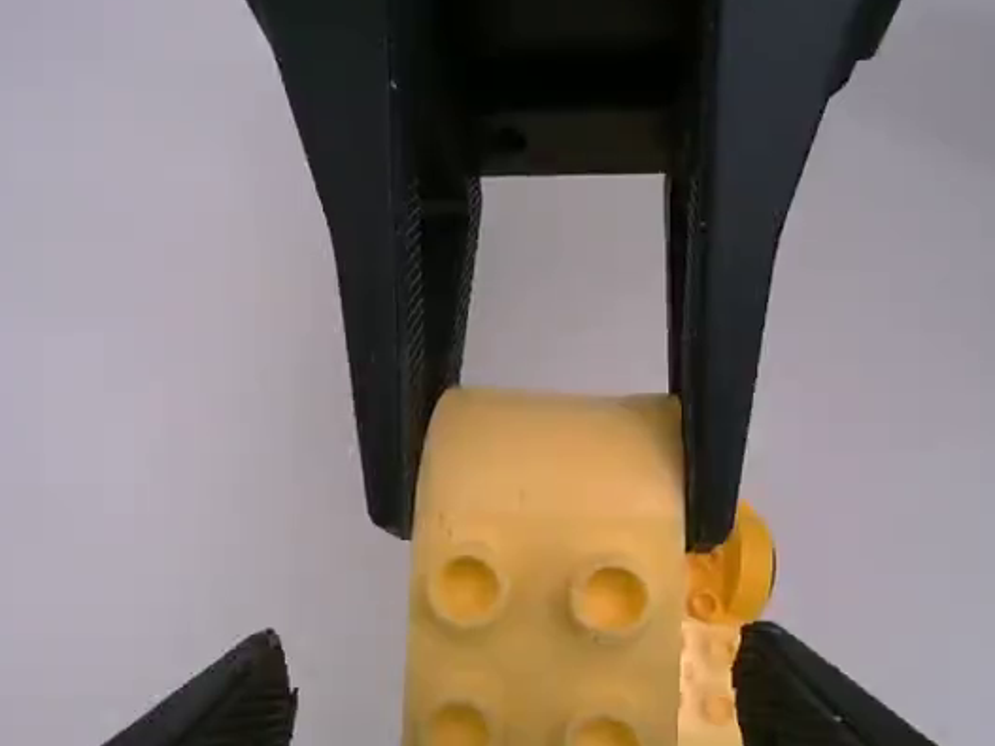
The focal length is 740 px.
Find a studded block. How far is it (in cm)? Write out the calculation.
Location: (544, 667)
Endpoints: (411, 590), (684, 602)
Span in the image = √((684 − 411)² + (602 − 590)²) = 273 px
Real span ≈ 3.1 cm
Depth = focal length × real span ÷ span in the image = 740 × 3.1 ÷ 273 = 8.4 cm
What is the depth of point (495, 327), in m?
0.301
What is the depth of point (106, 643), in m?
0.244
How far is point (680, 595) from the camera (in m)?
0.083
